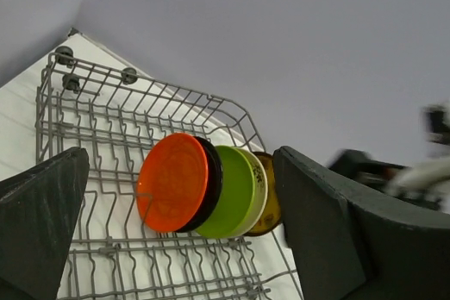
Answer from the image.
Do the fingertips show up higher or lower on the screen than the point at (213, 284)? Higher.
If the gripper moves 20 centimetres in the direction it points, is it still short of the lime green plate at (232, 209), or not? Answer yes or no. No.
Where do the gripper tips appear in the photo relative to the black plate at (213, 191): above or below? Above.
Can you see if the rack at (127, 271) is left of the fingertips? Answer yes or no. Yes.
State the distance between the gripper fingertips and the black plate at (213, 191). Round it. ~33 centimetres.
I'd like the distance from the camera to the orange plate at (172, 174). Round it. ~51 centimetres.
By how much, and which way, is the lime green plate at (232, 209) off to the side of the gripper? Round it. 7 centimetres to the right.
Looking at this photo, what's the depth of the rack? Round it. ~45 centimetres.
